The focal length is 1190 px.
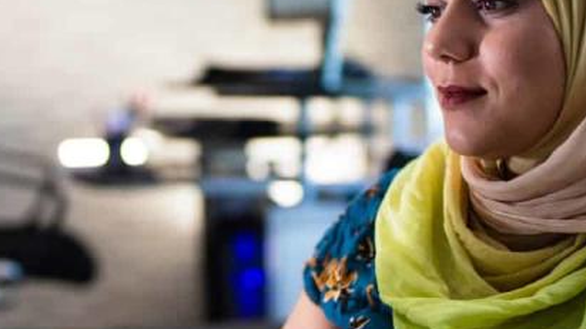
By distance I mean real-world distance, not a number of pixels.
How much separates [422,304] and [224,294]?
7.99 ft

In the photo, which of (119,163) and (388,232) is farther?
(119,163)

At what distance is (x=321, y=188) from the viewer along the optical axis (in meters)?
2.95

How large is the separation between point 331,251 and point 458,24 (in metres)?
0.31

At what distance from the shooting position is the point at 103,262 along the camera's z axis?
417 centimetres

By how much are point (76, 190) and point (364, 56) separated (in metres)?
1.11

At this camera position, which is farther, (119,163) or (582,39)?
(119,163)

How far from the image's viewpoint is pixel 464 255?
1.08 meters

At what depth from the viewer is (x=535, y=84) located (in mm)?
1012

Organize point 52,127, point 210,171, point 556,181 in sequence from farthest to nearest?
point 52,127, point 210,171, point 556,181

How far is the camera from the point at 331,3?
3117 mm

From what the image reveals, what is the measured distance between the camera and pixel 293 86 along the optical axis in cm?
292

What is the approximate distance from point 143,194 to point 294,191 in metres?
1.21

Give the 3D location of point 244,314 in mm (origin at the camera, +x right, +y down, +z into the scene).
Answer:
(-139, 433, 3444)

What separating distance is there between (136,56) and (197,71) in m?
0.22

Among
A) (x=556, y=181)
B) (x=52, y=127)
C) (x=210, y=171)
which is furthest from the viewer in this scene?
(x=52, y=127)

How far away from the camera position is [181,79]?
416 centimetres

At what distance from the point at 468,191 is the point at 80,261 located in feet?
7.20

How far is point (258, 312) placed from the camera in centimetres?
343

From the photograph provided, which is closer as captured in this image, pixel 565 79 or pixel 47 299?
pixel 565 79

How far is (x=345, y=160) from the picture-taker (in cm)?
390

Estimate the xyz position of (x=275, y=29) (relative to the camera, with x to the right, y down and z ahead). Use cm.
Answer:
(-6, -47, 423)

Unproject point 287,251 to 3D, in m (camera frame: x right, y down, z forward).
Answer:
(-0.02, 0.24, 3.32)
